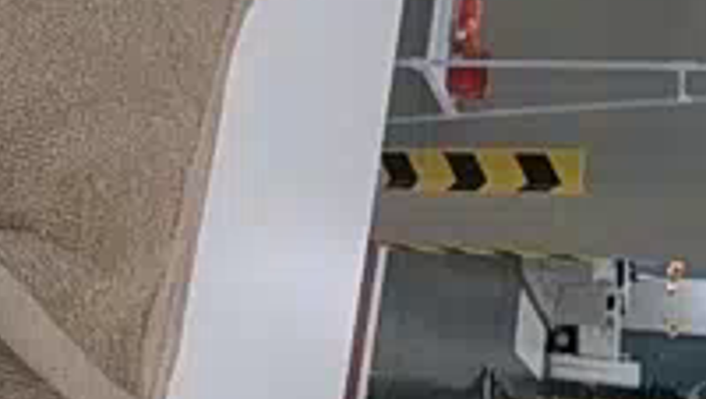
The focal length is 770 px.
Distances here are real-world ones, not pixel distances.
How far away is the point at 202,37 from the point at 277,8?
96 millimetres

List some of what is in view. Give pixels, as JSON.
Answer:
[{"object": "towel", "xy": [40, 61]}]

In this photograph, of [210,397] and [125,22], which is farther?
[210,397]

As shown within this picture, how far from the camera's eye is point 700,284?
12.193 m

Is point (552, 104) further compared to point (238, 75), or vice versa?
point (552, 104)

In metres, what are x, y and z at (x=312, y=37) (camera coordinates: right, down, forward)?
(-0.024, -0.087, 0.420)

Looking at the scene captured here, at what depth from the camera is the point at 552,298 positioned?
25.155 ft

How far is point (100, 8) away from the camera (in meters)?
0.241

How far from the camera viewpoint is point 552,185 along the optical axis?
6.915ft

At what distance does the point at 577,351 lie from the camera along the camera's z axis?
28.500 ft

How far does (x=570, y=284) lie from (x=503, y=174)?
6.479 metres

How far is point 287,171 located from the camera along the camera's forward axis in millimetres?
397

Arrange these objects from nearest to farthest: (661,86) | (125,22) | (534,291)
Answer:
(125,22)
(661,86)
(534,291)

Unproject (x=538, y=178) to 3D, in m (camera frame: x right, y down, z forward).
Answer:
(0.475, -0.052, 2.118)

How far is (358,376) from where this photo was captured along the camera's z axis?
2966 millimetres

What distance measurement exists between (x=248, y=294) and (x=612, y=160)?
1820 mm

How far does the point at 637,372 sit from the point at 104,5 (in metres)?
9.039

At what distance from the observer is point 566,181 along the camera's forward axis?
6.852 feet
